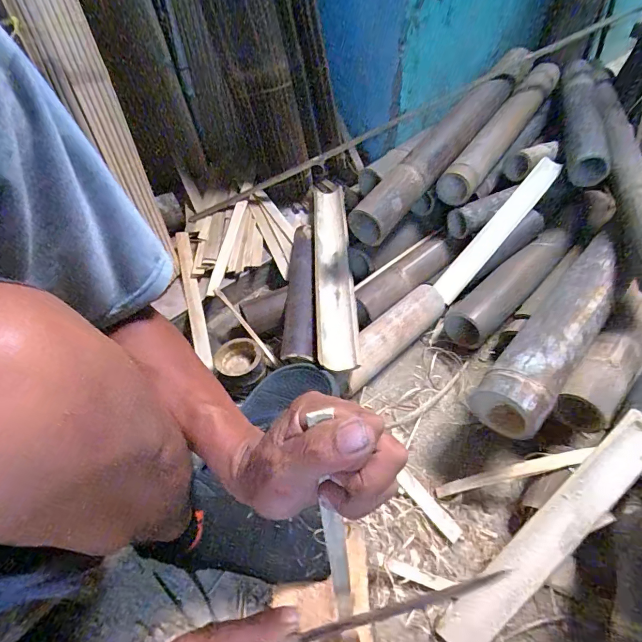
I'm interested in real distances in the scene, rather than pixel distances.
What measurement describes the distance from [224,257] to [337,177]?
0.302 meters

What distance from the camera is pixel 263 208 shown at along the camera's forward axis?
80.2 centimetres

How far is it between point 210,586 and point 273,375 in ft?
0.923

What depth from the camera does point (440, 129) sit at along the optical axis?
1059 millimetres

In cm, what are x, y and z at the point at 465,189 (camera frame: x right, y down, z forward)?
(27.5, -25.0, 73.2)

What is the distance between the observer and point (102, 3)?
745mm

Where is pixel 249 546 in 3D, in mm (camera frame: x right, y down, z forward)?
(-84, 264, 450)

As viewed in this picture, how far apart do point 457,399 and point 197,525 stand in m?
0.425

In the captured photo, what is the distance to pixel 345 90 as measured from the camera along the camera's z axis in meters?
0.654

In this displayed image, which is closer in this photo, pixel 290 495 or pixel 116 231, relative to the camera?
pixel 290 495

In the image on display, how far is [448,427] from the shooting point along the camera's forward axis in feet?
1.981

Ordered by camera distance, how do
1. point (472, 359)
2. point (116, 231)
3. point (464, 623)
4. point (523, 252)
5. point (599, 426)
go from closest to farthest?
point (116, 231), point (464, 623), point (599, 426), point (472, 359), point (523, 252)

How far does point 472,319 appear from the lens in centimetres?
63.6

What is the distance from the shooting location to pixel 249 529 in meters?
0.454

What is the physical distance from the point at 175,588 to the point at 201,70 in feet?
2.983

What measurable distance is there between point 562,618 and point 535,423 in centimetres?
21.5

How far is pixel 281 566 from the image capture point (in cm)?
44.7

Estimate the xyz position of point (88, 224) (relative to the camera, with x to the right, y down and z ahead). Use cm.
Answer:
(-15.8, -6.6, 26.2)

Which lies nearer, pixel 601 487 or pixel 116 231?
pixel 116 231

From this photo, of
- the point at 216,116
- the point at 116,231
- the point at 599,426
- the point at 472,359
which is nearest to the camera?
the point at 116,231

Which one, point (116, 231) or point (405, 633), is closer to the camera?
point (116, 231)

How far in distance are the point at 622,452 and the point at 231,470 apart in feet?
1.522

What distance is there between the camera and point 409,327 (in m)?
0.642
